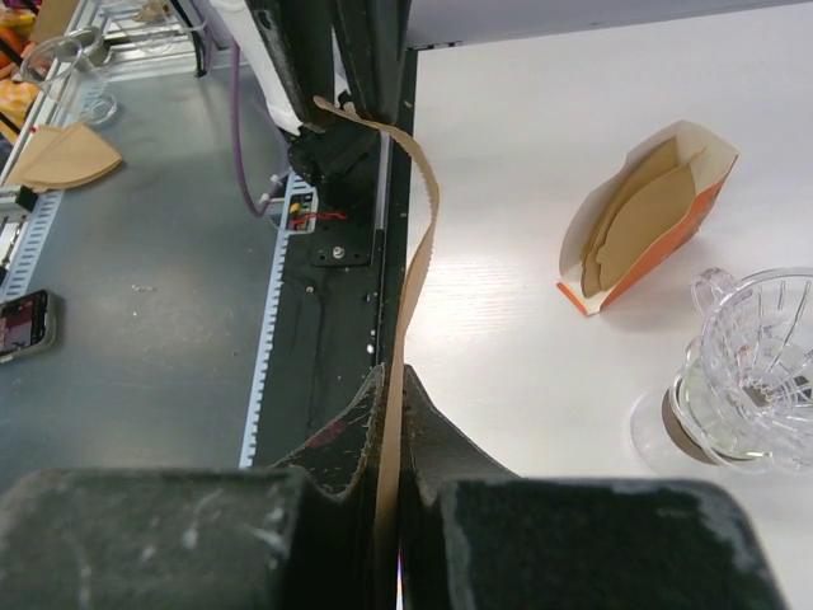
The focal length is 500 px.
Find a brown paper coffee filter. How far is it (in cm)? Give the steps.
Pixel: (656, 209)
Endpoints: (624, 206), (657, 238)
Size in the image = √((657 − 624)² + (238 − 206)²) = 46 px
Physical size ≈ 4.2 cm
Depth = focal length × physical size / size in the image = 500 × 4.2 / 46 = 45.7 cm
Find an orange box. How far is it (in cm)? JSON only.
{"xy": [611, 231], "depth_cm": 45.2}
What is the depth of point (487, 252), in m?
0.54
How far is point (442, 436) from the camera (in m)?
0.09
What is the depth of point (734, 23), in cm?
60.4
